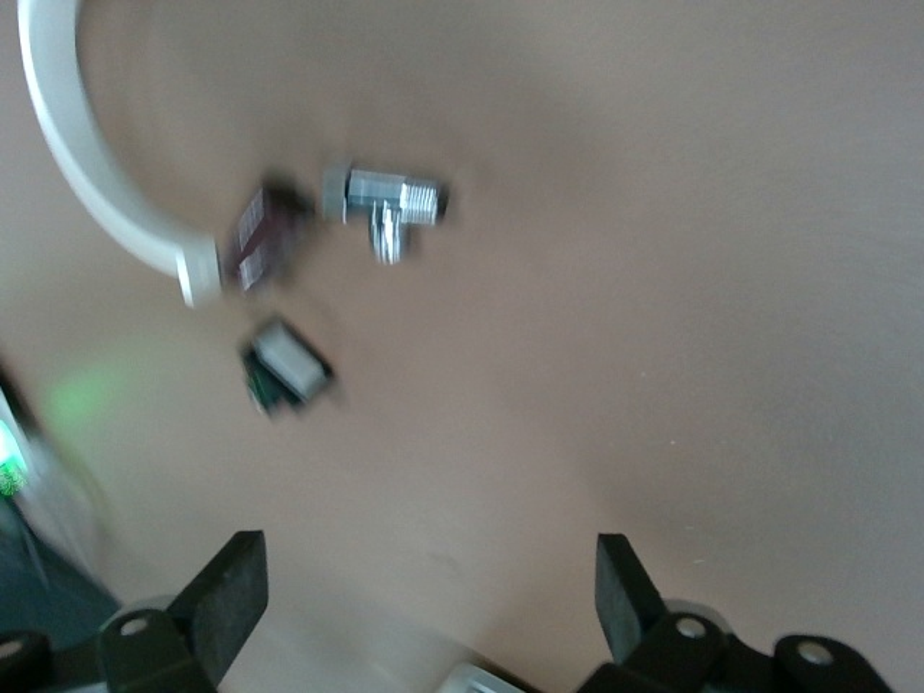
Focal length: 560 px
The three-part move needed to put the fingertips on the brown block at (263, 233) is 9.3 centimetres left, 11.2 centimetres up and 12.9 centimetres forward.
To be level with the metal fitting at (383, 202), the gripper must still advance 10.3 centimetres.
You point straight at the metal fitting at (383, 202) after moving 2.8 centimetres left and 12.2 centimetres up.
